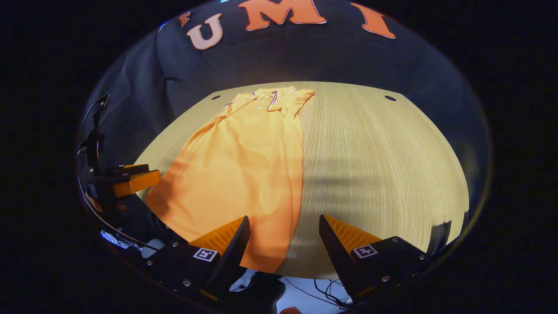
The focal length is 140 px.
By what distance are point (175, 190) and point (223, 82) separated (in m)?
0.743

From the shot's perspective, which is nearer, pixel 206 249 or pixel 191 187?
pixel 206 249

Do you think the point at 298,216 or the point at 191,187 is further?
the point at 191,187

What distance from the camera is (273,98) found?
0.422 meters

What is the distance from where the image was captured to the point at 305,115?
1.104ft

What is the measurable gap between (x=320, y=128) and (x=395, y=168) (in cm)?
18.5

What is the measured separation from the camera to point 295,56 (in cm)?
45.9

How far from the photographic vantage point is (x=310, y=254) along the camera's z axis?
129mm

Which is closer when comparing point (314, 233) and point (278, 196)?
point (314, 233)

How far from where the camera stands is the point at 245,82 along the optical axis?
653 millimetres

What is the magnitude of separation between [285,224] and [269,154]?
13.8 cm

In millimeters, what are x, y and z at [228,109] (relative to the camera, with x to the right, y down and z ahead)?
(-161, -180, 391)

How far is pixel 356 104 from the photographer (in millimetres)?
359

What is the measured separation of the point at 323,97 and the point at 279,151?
0.322m

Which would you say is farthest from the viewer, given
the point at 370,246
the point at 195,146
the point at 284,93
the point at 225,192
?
the point at 284,93

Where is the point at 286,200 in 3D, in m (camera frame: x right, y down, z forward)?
(0.009, 0.060, 0.179)

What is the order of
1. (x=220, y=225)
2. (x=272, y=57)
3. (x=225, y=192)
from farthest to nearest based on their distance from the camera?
(x=272, y=57), (x=225, y=192), (x=220, y=225)

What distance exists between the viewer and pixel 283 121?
31.5cm

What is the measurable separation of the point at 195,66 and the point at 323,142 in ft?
2.735

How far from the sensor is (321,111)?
0.344 meters

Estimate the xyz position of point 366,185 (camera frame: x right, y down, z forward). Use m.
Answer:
(0.132, 0.043, 0.181)

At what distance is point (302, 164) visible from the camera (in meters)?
0.226

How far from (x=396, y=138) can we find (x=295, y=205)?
285 millimetres
